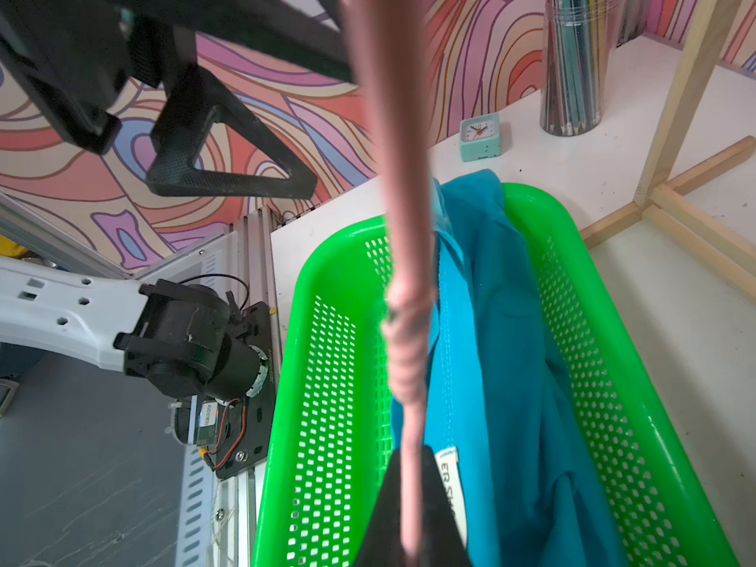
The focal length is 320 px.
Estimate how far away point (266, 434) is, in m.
0.342
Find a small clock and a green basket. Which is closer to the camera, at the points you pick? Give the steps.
Small clock: pixel (479, 131), depth ~ 48.4 cm
Green basket: pixel (331, 442), depth ~ 28.3 cm
Compare the depths: 28.3 < 48.4
Closer to the camera: green basket
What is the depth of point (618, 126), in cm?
44.5
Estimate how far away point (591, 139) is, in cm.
44.6
